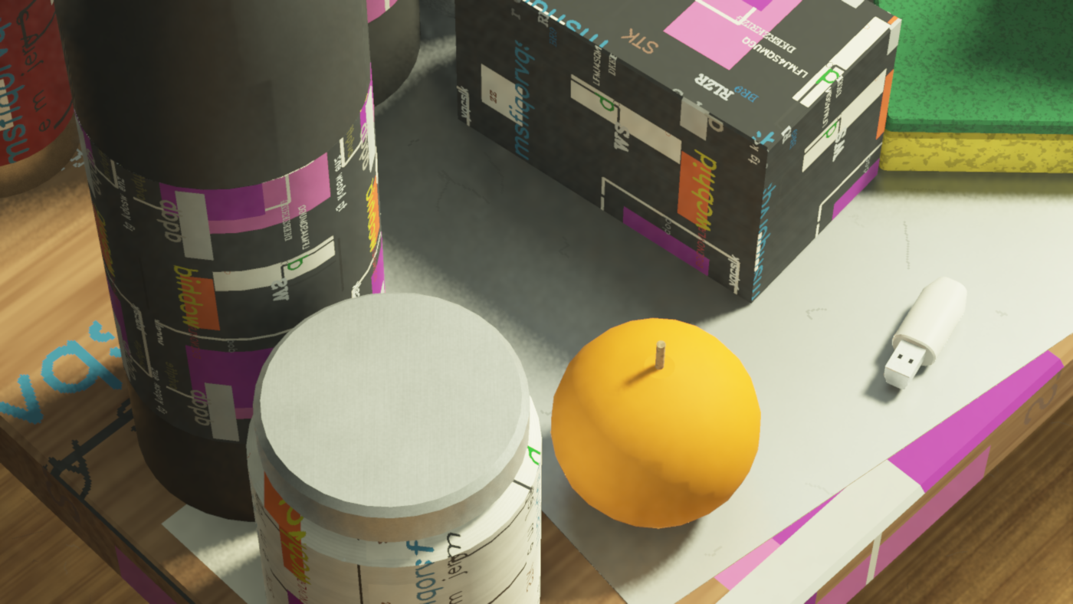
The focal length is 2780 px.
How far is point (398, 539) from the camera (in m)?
0.691
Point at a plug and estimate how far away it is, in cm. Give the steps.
Location: (925, 329)
Endpoints: (904, 321), (944, 345)
Apparent size = √((944 − 904)² + (345 − 321)²) = 47 px
Actual size ≈ 1.4 cm
Distance from the camera = focal length × actual size ÷ apparent size = 2780 × 1.4 ÷ 47 = 82.8 cm
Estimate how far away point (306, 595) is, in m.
0.721
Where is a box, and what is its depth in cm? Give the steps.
Location: (689, 114)
Endpoints: (510, 151), (880, 151)
Apparent size = 880 − 510 = 370 px
Actual size ≈ 11.6 cm
Distance from the camera = focal length × actual size ÷ apparent size = 2780 × 11.6 ÷ 370 = 87.2 cm
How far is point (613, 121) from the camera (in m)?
0.835
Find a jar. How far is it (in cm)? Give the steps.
Location: (395, 459)
Endpoints: (247, 448), (540, 448)
Apparent size = 540 − 247 = 293 px
Actual size ≈ 7.6 cm
Distance from the camera = focal length × actual size ÷ apparent size = 2780 × 7.6 ÷ 293 = 72.1 cm
